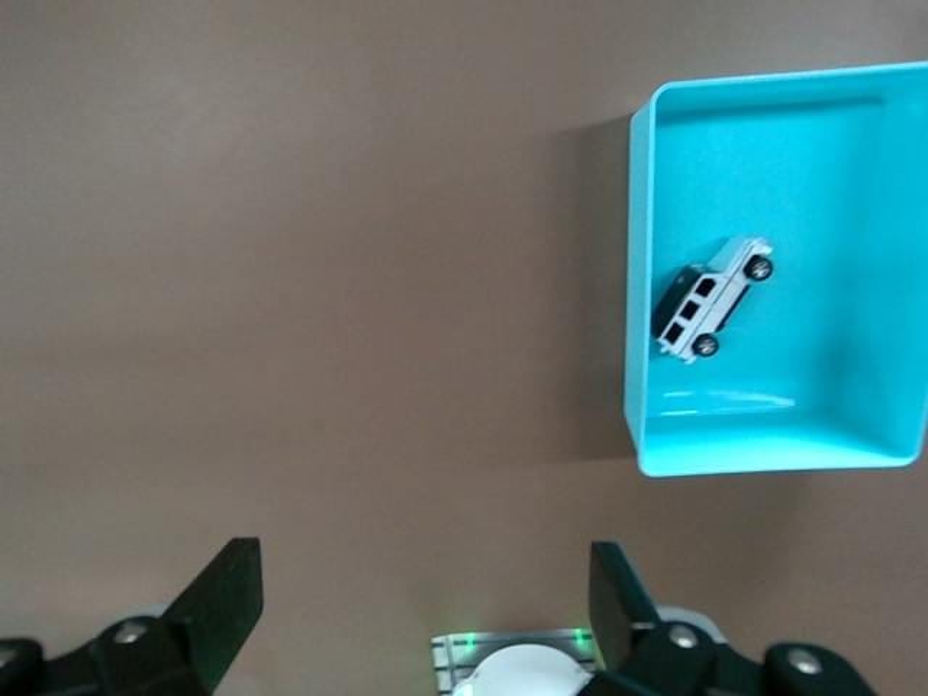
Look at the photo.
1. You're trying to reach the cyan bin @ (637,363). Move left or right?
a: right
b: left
a: right
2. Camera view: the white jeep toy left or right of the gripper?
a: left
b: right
b: right
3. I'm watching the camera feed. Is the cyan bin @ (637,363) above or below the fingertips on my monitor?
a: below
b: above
b: above
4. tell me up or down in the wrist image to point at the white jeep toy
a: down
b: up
b: up
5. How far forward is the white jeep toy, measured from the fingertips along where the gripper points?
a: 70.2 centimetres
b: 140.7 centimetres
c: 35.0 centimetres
c: 35.0 centimetres
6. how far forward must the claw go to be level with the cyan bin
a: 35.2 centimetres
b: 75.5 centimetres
a: 35.2 centimetres
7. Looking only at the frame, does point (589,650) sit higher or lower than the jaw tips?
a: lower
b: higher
a: lower
